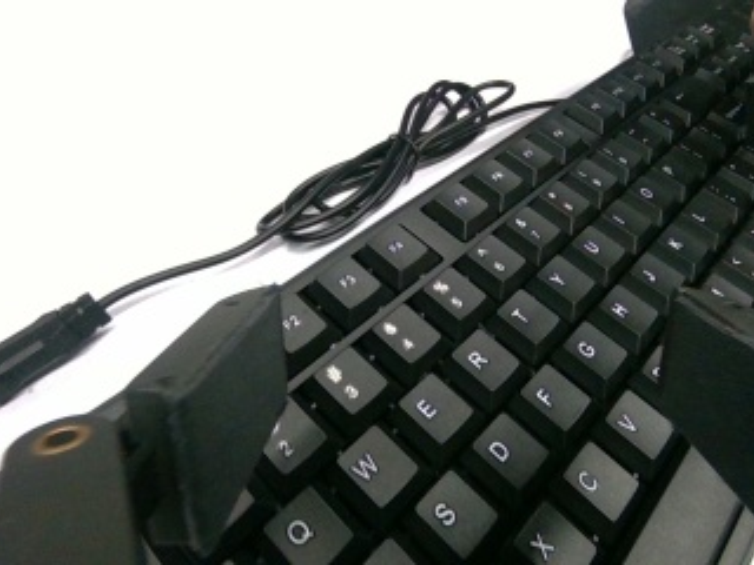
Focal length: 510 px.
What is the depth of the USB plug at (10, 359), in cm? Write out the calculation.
Physical size ≈ 1.3 cm
Edges: (0, 342), (25, 385)
Size in the image = √((25 − 0)² + (385 − 342)²) = 50 px
Depth = focal length × physical size ÷ size in the image = 510 × 1.3 ÷ 50 = 13.3 cm
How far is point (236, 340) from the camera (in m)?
0.076
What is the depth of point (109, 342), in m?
0.145
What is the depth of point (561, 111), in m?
0.210
